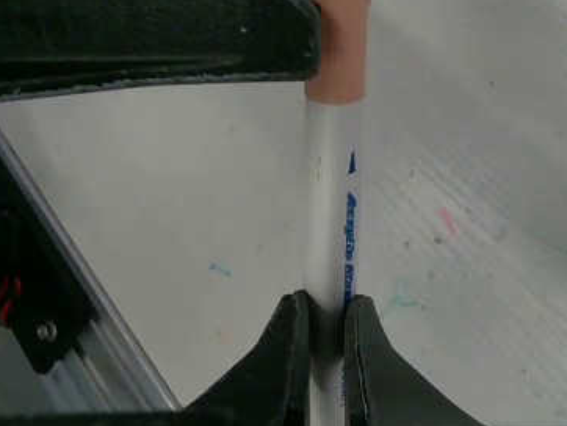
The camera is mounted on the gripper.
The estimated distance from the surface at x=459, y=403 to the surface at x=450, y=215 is 85 mm.
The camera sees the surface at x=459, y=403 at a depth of 272 mm.
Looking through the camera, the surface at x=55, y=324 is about 425 mm away.
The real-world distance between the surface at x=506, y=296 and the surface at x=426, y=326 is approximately 41 mm.
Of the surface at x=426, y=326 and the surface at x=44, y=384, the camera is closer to the surface at x=426, y=326.
